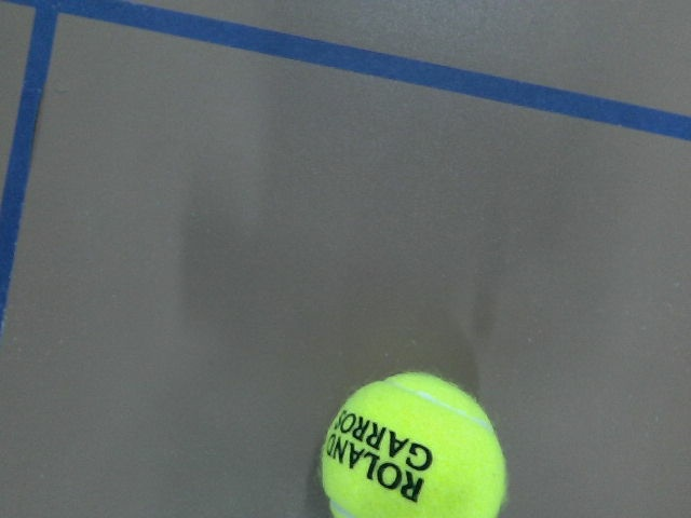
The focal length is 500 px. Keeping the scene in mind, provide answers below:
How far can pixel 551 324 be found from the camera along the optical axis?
22.7 centimetres

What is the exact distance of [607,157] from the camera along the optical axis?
22.1 cm

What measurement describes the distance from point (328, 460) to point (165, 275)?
0.358 ft

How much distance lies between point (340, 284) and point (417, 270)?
3.5 cm

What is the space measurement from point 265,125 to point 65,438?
6.82 inches

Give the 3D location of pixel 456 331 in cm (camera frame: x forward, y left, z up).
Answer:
(22.8, -5.1, -3.4)

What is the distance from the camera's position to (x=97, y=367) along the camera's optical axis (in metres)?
0.230

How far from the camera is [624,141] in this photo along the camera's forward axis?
220mm

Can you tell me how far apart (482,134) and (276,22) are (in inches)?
4.04

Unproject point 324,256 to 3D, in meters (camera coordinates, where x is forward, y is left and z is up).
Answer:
(0.226, 0.010, 0.000)

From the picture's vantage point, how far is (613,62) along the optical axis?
21.8cm

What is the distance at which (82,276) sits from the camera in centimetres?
22.7

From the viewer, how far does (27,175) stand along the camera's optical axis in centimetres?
22.3

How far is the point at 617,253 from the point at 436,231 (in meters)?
0.082

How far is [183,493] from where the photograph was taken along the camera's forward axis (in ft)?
0.769

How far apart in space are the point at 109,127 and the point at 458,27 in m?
0.160

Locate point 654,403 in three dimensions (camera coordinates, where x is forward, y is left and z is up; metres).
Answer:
(0.230, -0.143, -0.068)

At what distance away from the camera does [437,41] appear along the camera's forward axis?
21.8 cm
